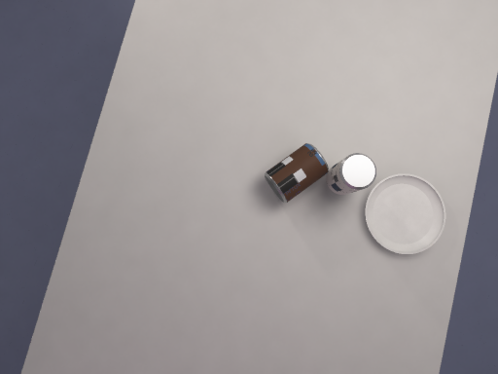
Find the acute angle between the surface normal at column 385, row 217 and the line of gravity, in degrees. 0 degrees.
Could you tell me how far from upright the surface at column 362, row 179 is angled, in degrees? 90 degrees.
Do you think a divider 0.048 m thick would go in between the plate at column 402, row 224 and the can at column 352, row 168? No.
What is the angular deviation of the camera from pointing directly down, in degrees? 6 degrees.
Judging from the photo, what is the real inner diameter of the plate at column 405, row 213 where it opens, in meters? 0.157 m.
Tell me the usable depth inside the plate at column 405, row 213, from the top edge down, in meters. 0.012 m.
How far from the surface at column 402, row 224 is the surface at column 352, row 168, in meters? 0.203 m.
